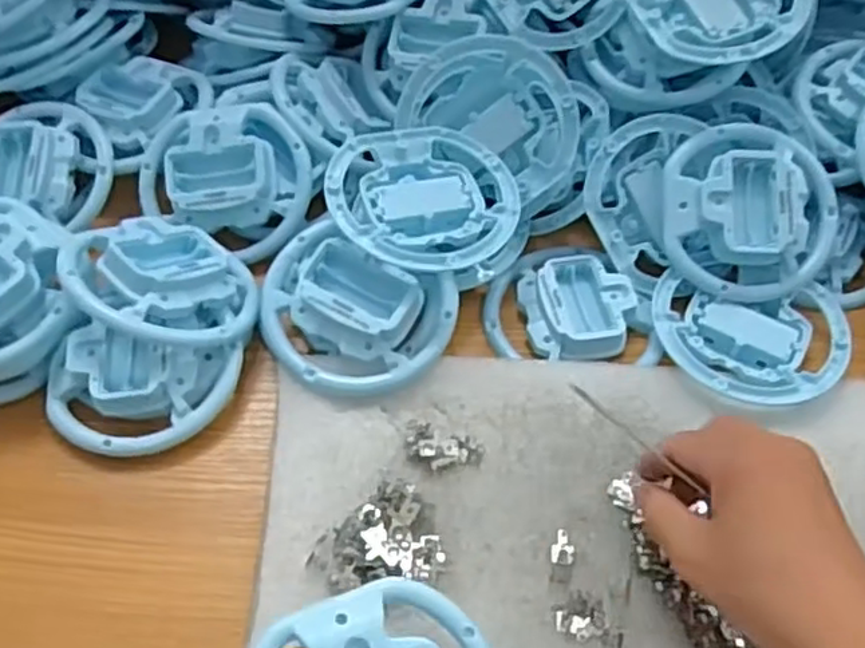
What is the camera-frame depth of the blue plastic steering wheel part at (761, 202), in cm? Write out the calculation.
Opposite edges: (749, 124), (749, 303)
Physical size across the line of sight ≈ 10.4 cm
Apparent size = 303 - 124 = 179 px
Focal length ≈ 820 px
Depth = focal length × physical size / apparent size = 820 × 10.4 / 179 = 47.6 cm
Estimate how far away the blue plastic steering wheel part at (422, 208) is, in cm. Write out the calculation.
Opposite edges: (325, 199), (521, 200)
Physical size across the line of sight ≈ 10.9 cm
Apparent size = √((521 - 325)² + (200 - 199)²) = 196 px
Depth = focal length × physical size / apparent size = 820 × 10.9 / 196 = 45.6 cm
